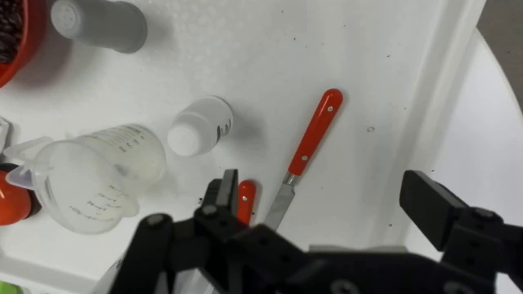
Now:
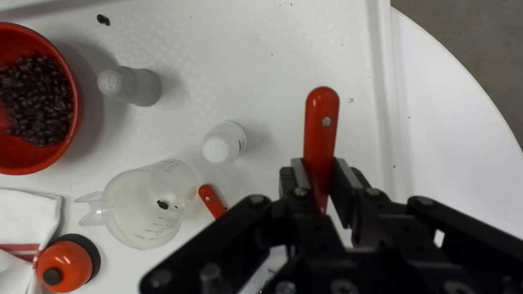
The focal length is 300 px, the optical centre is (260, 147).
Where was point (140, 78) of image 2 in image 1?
[113, 20]
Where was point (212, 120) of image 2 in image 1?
[198, 94]
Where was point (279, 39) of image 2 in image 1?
[308, 19]
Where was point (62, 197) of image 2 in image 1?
[10, 124]
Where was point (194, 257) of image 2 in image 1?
on the gripper
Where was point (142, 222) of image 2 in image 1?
[75, 202]
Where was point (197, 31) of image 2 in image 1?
out of view
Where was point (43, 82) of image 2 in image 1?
out of view
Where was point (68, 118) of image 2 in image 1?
[25, 38]
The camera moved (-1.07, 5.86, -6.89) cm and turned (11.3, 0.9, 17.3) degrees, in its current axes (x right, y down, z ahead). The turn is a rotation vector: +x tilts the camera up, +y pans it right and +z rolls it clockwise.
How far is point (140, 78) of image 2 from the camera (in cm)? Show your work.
In image 1: (113, 20)
Lens distortion: small
Corrected for the turn = (113, 20) rotated by (-11.3, -0.9, -17.3) degrees = (93, 131)
Parallax in y = 131 - 78 = 53 px
Pixels from centre = 131 - 147 = -16 px
Depth = (focal length * move down - pixels from centre * move ahead) / parallax = (300 * 5.86 - (-16) * (-6.89)) / 53 = (1758 - 110.24) / 53 = 1647.76 / 53 = 31.1 cm
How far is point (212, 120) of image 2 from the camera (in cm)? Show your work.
In image 1: (198, 94)
Lens distortion: small
Corrected for the turn = (198, 94) rotated by (-11.3, -0.9, -17.3) degrees = (190, 174)
Parallax in y = 174 - 120 = 54 px
Pixels from centre = 174 - 147 = 27 px
Depth = (focal length * move down - pixels from centre * move ahead) / parallax = (300 * 5.86 - 27 * (-6.89)) / 54 = (1758 - (-186.03)) / 54 = 1944.03 / 54 = 36.0 cm
